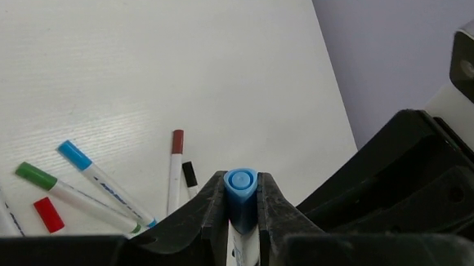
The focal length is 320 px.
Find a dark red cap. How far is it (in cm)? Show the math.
Pixel: (49, 215)
Edges: (40, 200), (57, 229)
Span in the image = √((57 - 40)² + (229 - 200)²) = 34 px
Physical span ≈ 3.0 cm
Depth = focal length · physical span / span in the image = 320 · 3.0 / 34 = 28.2 cm
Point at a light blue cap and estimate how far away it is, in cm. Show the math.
Pixel: (67, 148)
Edges: (61, 143), (86, 166)
Span in the image = √((86 - 61)² + (166 - 143)²) = 34 px
Physical span ≈ 3.0 cm
Depth = focal length · physical span / span in the image = 320 · 3.0 / 34 = 28.2 cm
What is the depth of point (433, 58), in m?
0.624
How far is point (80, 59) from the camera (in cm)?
32.1
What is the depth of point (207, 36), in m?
0.453
